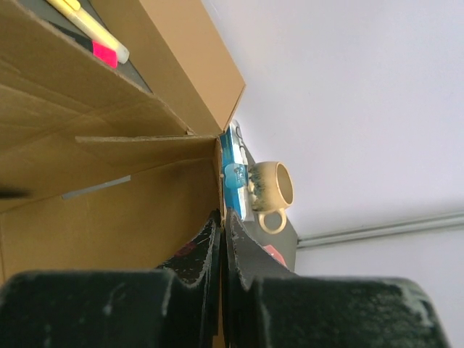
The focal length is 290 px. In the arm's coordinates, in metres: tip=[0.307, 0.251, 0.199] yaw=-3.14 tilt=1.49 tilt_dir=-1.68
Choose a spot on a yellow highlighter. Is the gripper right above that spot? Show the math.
Yellow highlighter: pixel (77, 18)
Going straight down, the gripper lands at: (161, 232)
Offset right in the picture ≈ -0.064 m
Offset up in the picture ≈ 0.258 m
Picture right, in the arm's axes = (cos(yaw), sin(yaw)) = (cos(-3.14), sin(-3.14)) = (-1.000, -0.002)
Picture up, in the arm's axes = (-sin(yaw), cos(yaw)) = (0.002, -1.000)
Move = offset right · picture right + offset up · picture up = -0.064 · (-1.000, -0.002) + 0.258 · (0.002, -1.000) = (0.065, -0.258) m
Goal = tip + move = (0.307, 0.251) + (0.065, -0.258) = (0.372, -0.007) m
Distance to move = √(0.065² + (-0.258)²) = 0.266 m
Lined up (within 0.02 m)? 0.266 ≥ 0.02, so no
